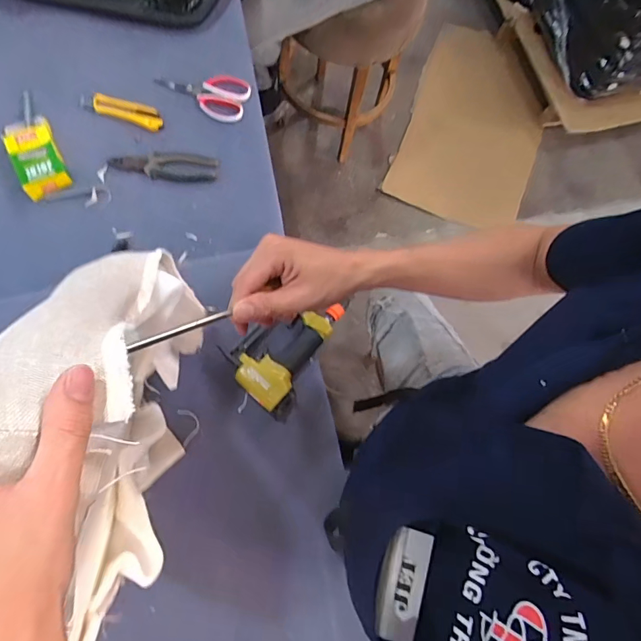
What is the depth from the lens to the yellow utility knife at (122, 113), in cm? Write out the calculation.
Edges: (82, 96), (163, 124)
Physical span across the view: about 16.1 cm
Apparent span = sqrt((163 - 82)^2 + (124 - 96)^2) = 86 px
Focal length: about 430 px
Distance from the camera = focal length * physical span / apparent span = 430 * 16.1 / 86 = 80.5 cm
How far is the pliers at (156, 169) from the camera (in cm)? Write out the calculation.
Edges: (106, 165), (219, 168)
Physical span across the view: about 20.6 cm
Apparent span = sqrt((219 - 106)^2 + (168 - 165)^2) = 113 px
Distance from the camera = focal length * physical span / apparent span = 430 * 20.6 / 113 = 78.4 cm
